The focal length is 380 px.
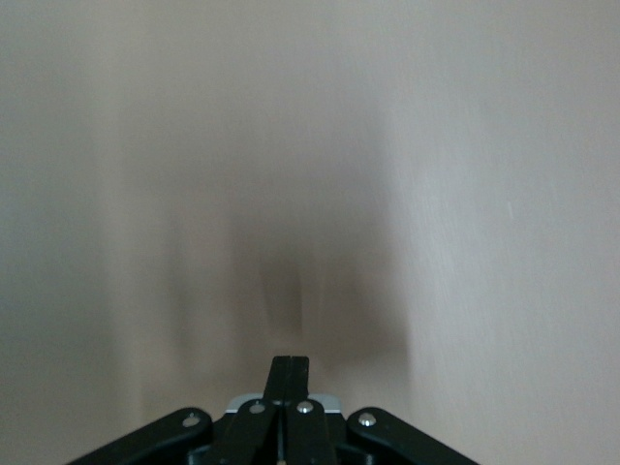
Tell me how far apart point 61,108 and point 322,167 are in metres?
0.13

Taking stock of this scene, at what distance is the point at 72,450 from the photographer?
0.18 metres

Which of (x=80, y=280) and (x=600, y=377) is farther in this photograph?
(x=80, y=280)

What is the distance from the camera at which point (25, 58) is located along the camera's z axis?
180mm

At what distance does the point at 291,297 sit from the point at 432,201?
74 millimetres

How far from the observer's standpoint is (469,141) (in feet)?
0.52

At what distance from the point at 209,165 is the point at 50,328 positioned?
113 mm

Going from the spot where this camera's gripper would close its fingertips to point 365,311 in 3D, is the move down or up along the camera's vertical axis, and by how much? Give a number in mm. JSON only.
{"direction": "up", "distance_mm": 29}

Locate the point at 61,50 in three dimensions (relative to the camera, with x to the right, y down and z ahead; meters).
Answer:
(-0.120, -0.089, 0.178)

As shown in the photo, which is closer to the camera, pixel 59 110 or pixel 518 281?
pixel 518 281

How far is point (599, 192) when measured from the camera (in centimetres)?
15.3

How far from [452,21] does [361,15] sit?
3.9cm

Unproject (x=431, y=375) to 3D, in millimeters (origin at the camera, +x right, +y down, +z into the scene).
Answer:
(51, 60, 162)

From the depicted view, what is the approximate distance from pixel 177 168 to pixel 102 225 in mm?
46

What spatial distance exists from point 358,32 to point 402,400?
16.2 cm

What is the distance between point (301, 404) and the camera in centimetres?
11.8

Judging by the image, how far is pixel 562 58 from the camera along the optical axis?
0.501 feet

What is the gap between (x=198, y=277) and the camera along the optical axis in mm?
173

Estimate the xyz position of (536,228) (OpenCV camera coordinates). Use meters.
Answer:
(0.093, -0.004, 0.156)

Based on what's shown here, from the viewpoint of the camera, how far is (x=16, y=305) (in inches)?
7.24

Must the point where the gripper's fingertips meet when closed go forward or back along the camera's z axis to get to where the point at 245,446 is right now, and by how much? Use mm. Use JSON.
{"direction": "back", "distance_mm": 72}

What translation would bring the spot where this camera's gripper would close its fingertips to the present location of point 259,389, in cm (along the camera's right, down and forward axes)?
(-1.4, 0.8, 0.7)

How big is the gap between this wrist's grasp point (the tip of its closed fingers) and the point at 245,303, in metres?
0.04

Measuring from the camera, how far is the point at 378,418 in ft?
0.36
